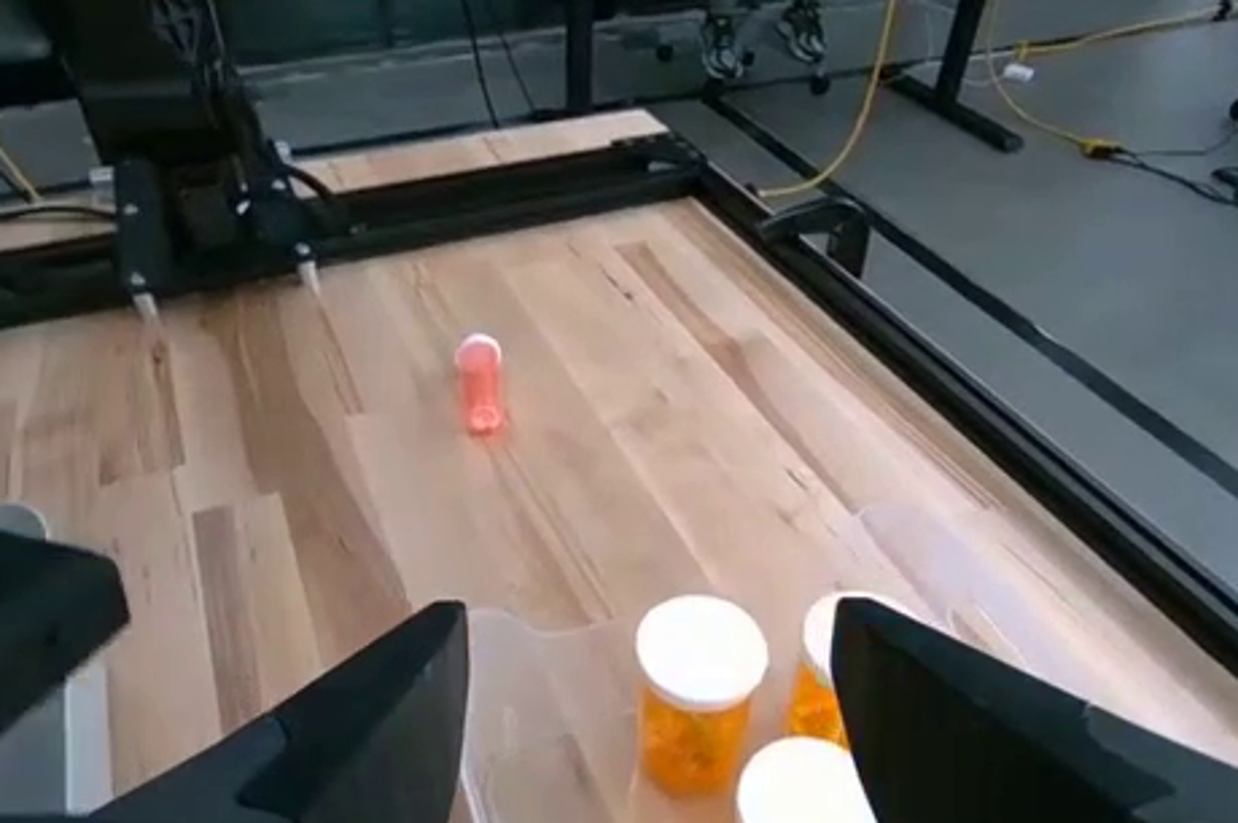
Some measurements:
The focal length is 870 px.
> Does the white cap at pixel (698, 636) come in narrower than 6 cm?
Yep
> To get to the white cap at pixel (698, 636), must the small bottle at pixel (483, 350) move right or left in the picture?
right
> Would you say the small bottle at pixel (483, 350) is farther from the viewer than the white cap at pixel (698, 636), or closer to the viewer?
farther
